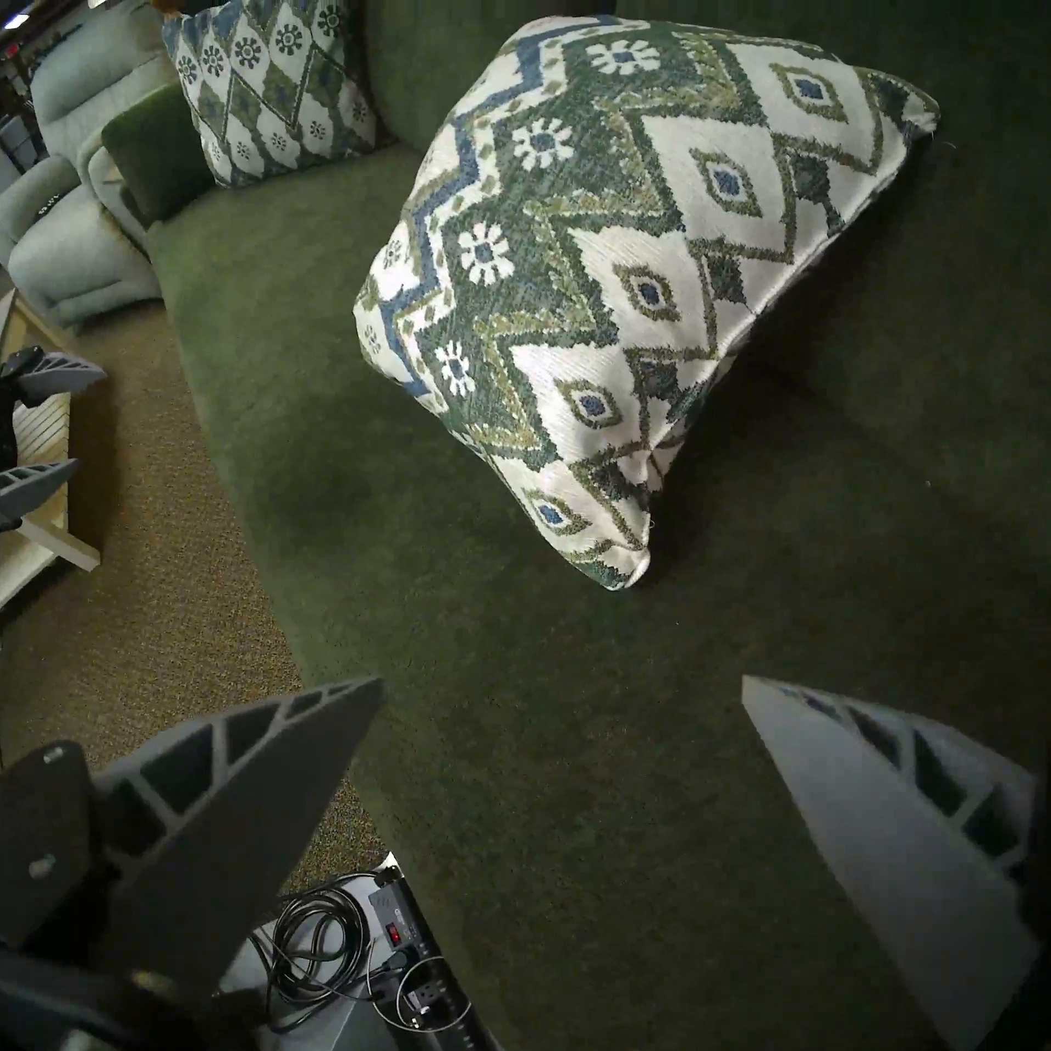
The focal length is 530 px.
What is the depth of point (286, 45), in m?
0.727
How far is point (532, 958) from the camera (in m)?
0.342
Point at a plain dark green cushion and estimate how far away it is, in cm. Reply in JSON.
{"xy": [153, 142], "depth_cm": 89.3}
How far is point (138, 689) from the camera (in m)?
1.115
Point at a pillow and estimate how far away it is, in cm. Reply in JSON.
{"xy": [627, 187], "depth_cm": 30.6}
